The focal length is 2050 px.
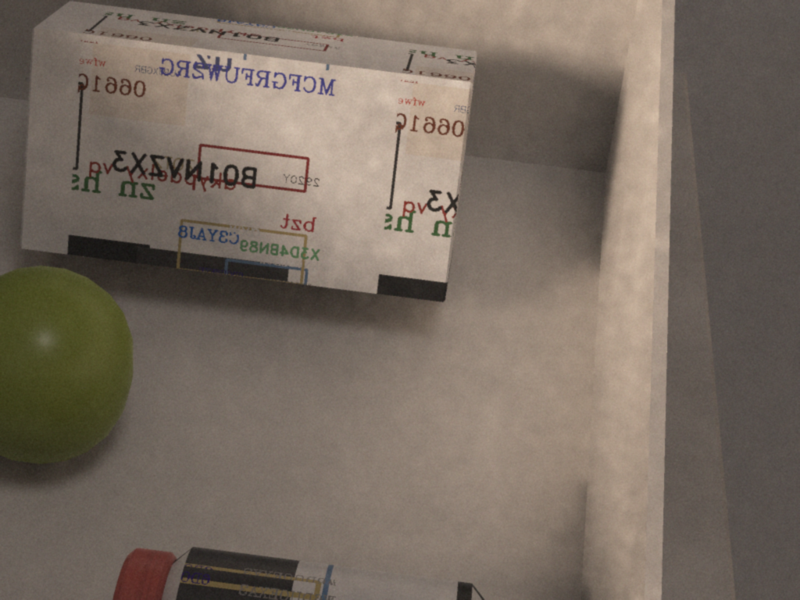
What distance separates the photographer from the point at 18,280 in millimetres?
725

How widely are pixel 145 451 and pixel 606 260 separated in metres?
0.199

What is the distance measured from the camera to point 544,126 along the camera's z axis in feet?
2.895

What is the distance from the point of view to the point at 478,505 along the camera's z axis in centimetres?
75.6

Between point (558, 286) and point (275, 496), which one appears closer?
point (275, 496)

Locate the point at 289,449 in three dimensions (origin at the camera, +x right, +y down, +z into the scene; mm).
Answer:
(-41, 56, 770)

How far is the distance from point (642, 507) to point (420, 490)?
21.4cm

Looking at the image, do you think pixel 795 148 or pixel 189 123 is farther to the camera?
pixel 795 148

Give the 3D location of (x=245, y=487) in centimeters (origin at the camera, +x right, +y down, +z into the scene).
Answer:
(-5.7, 6.9, 75.5)

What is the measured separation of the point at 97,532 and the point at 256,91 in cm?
17.5

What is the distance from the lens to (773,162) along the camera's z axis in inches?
73.32

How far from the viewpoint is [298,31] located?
2.695 ft

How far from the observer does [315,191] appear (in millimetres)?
783

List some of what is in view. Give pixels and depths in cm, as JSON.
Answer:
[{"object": "box", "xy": [245, 149], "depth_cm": 78.0}]

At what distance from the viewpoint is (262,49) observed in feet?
2.558

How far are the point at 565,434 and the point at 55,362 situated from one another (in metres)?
0.200

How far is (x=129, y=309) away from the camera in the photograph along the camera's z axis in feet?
2.678

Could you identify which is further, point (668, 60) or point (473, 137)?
point (473, 137)
